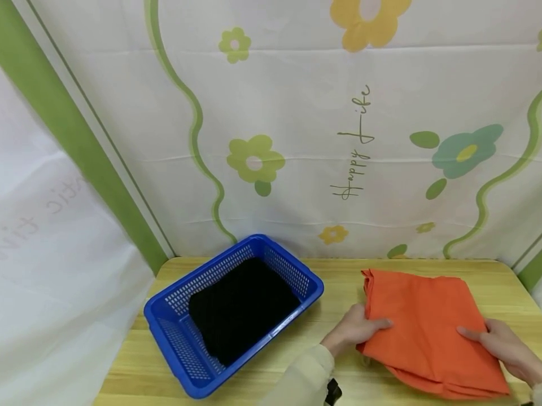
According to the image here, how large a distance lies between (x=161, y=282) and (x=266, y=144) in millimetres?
591

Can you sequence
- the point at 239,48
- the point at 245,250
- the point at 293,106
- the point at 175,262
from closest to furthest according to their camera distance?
the point at 239,48, the point at 293,106, the point at 245,250, the point at 175,262

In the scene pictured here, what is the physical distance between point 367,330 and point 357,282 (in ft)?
0.780

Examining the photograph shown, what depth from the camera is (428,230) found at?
667 millimetres

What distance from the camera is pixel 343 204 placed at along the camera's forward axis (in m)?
0.620

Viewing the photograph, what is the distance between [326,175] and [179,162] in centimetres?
32.4

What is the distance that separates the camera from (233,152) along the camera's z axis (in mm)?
542

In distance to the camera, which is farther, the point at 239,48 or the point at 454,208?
the point at 454,208

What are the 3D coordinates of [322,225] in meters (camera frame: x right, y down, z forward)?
(0.138, 0.065, 0.685)

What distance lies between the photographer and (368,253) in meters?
0.756

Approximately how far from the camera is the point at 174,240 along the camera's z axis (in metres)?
0.801

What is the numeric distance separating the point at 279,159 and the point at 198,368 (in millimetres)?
506

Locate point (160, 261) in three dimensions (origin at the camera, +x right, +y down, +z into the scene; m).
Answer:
(-0.333, 0.196, 0.809)

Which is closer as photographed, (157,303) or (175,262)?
(157,303)

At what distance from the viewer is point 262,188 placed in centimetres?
60.0

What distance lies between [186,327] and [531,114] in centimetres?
86.7

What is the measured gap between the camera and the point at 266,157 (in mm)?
538

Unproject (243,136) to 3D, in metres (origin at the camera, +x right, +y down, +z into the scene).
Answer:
(-0.053, -0.144, 0.513)

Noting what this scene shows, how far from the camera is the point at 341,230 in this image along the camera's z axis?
27.38 inches

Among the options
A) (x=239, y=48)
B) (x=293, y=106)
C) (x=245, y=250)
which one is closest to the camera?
(x=239, y=48)

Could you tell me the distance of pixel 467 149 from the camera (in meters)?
0.479

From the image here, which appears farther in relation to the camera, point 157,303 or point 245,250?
point 245,250

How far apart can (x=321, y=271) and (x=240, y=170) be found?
389 millimetres
